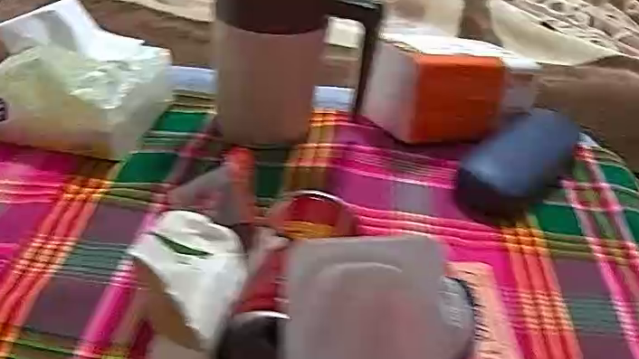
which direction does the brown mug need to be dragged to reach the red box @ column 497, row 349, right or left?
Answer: right
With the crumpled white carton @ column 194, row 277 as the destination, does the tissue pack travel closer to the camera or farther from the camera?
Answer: closer
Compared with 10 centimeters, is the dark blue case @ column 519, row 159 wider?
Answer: nope
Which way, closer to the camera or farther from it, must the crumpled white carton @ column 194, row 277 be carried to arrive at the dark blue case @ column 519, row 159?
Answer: farther
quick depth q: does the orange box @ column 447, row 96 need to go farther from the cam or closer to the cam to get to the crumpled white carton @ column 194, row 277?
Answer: closer
